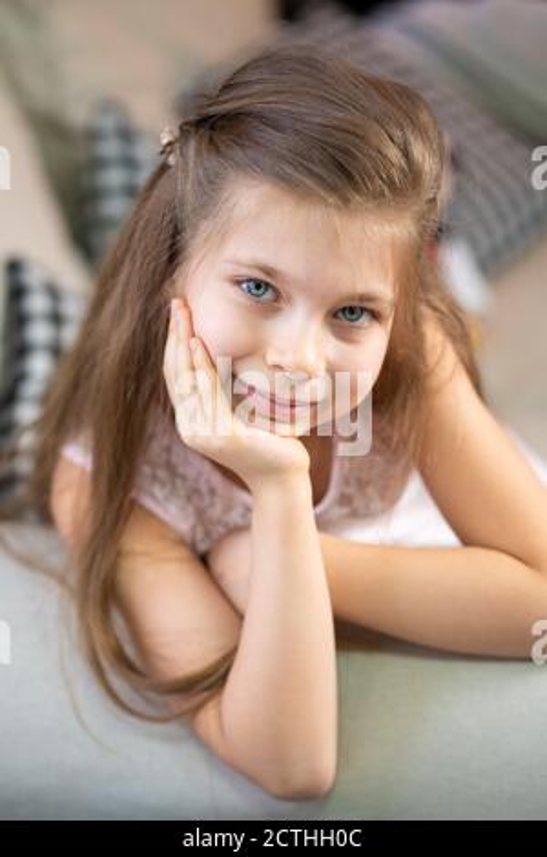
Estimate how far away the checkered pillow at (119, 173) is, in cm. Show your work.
Endpoints: (106, 100), (97, 266)
Actual size ≈ 15.1 cm
Size in the image = √((106 − 97)² + (266 − 100)²) = 166 px
Focal length ≈ 1860 px
Distance = focal length × actual size ÷ size in the image = 1860 × 15.1 ÷ 166 = 169.2 cm
